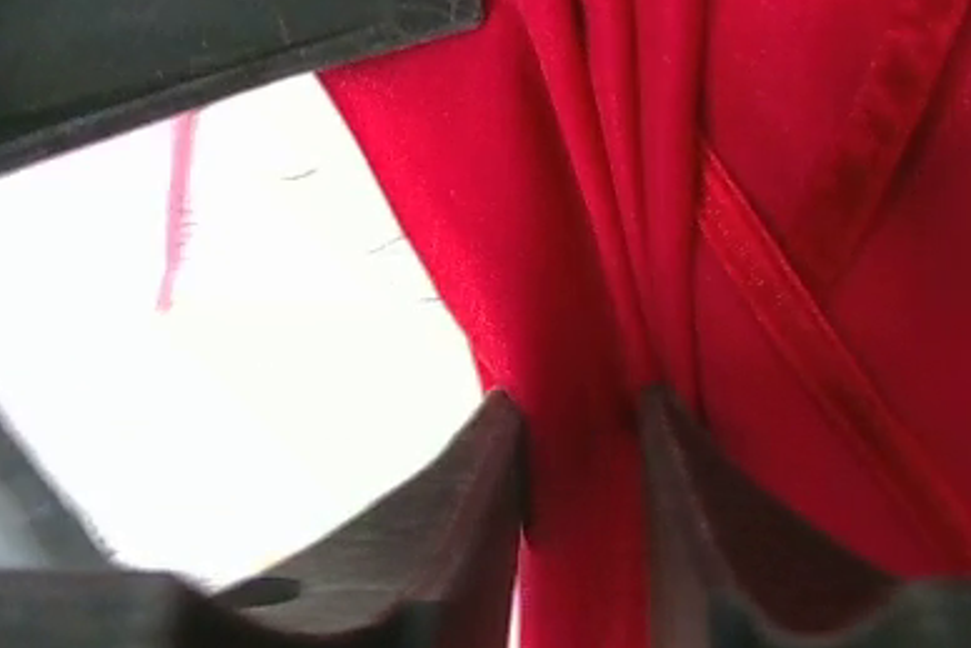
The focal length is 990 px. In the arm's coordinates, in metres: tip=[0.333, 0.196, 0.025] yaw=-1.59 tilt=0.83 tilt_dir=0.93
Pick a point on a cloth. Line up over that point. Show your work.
Cloth: at (917, 106)
Where the gripper would land: (582, 407)
Gap right in the picture: about 0.042 m
Gap up in the picture: about 0.052 m
Picture right, in the arm's axes = (cos(yaw), sin(yaw)) = (cos(-1.59), sin(-1.59)) = (-0.019, -1.000)
Picture up, in the arm's axes = (-sin(yaw), cos(yaw)) = (1.000, -0.019)
Move = gap right * picture right + gap up * picture up = 0.042 * (-0.019, -1.000) + 0.052 * (1.000, -0.019) = (0.051, -0.043) m
Goal = tip + move = (0.333, 0.196) + (0.051, -0.043) = (0.384, 0.153) m
Length of the move = sqrt(0.051^2 + (-0.043)^2) = 0.067 m
Lined up to begin with (within 0.02 m)? 0.067 >= 0.02, so no
